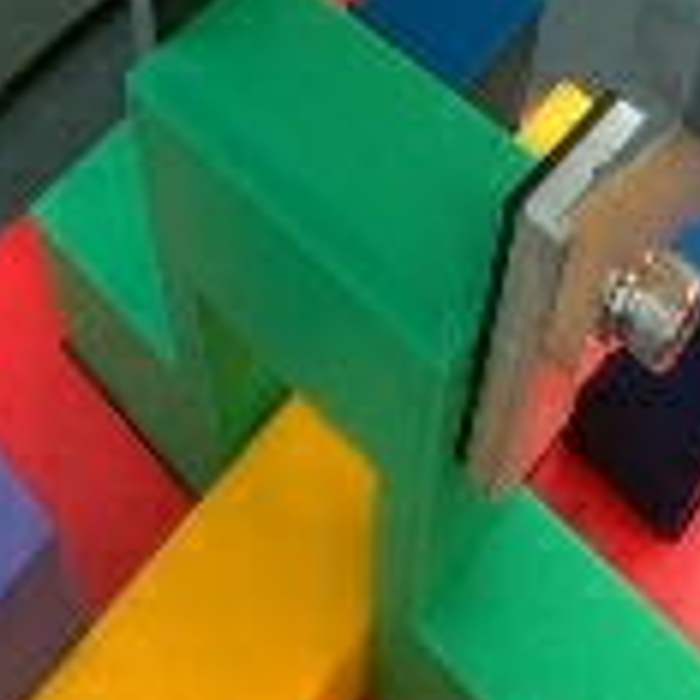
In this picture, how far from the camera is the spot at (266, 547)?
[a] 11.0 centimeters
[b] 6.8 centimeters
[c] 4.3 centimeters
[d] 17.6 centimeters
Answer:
d
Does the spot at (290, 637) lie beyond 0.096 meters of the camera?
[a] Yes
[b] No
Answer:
a
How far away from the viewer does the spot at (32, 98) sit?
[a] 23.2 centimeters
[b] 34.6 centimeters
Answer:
b
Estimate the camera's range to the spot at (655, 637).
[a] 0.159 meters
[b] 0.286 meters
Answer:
a
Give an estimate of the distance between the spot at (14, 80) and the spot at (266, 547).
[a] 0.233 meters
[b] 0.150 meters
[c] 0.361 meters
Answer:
a
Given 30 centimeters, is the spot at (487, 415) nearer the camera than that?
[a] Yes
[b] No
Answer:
a
